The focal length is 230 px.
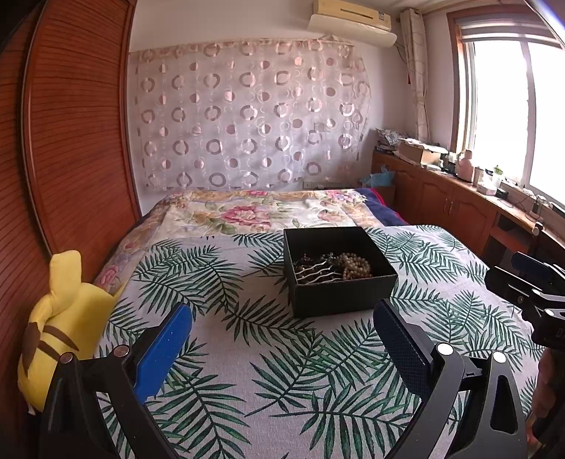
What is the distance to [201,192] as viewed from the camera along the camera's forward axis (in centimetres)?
141.8

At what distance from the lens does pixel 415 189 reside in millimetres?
1631

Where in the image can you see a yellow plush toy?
(63, 319)

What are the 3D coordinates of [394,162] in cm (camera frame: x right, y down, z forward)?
(104.0, -63.7, 186.0)

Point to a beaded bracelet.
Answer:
[355,264]

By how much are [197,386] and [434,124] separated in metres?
2.463

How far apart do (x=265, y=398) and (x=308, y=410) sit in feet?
0.139

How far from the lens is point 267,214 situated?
1242 millimetres

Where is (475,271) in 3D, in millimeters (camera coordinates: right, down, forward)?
(386, 78, 324)

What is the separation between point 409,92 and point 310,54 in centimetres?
109.6

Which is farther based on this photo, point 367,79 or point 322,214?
point 367,79

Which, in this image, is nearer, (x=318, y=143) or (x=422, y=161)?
(x=422, y=161)

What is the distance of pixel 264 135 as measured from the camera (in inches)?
78.22

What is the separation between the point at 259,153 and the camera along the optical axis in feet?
6.764

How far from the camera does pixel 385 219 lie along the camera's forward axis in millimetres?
1189

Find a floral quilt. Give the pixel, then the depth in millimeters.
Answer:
(261,213), 1264 millimeters

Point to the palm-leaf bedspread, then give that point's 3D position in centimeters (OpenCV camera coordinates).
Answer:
[268, 352], at (-1.5, 13.3, 22.0)

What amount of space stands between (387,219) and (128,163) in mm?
1514

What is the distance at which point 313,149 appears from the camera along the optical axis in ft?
6.905

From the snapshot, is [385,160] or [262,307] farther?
[385,160]

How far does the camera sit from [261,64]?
1659 millimetres

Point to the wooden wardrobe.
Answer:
(70, 135)
